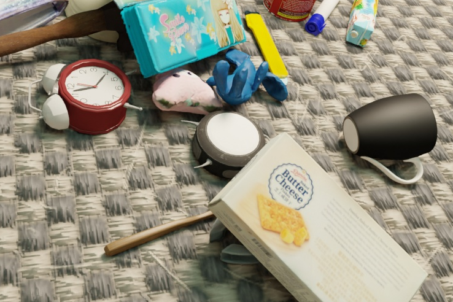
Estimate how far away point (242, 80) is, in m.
0.732
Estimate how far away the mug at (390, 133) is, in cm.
75.4
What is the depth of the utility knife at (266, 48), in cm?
87.9
